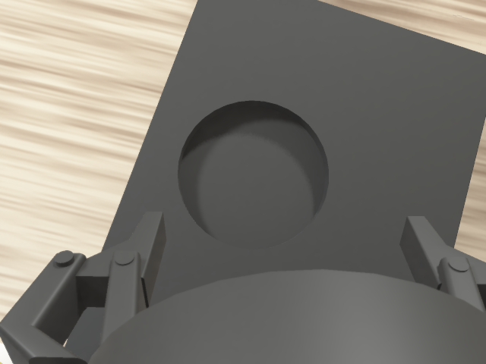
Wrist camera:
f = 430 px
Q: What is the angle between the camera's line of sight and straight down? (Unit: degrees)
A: 10
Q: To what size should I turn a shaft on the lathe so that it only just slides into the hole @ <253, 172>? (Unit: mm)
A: 55
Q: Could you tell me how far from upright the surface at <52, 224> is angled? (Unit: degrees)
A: 90
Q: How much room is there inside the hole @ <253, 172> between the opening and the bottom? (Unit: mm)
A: 6
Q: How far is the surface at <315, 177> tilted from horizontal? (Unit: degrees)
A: 0
